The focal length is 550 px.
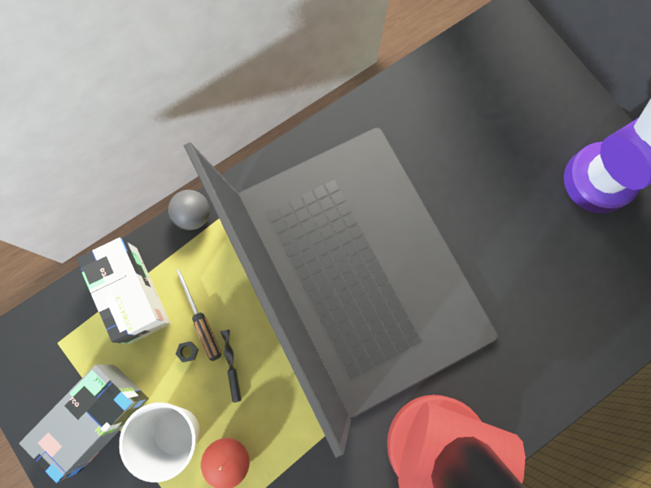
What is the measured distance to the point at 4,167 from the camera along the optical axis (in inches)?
38.29

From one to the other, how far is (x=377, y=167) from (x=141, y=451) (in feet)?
1.63

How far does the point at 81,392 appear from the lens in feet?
2.23

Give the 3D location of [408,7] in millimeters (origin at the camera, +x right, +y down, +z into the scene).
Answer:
(244, -699, 1622)

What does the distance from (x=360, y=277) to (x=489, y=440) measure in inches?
10.93

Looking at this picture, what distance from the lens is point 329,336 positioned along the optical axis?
0.76 metres

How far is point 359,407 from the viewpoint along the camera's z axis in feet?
2.42

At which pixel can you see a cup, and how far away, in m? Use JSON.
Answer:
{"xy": [159, 442], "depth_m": 0.731}

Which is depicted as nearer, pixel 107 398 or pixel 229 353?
pixel 107 398

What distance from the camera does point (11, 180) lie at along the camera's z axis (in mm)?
1019

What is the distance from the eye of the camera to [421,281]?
0.77m

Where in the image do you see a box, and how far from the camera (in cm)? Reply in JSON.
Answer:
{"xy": [83, 421], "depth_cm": 67.3}

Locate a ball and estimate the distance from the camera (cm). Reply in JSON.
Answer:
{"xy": [189, 210], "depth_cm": 74.6}

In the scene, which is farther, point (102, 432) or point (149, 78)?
point (149, 78)

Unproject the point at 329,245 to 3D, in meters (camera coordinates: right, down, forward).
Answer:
(0.005, 0.002, 0.781)

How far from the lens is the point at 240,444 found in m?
0.70

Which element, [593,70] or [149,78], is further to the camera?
[149,78]

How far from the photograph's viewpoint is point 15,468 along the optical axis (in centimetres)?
134.4

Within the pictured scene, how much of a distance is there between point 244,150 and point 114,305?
0.89m

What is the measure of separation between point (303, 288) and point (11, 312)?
41.0cm
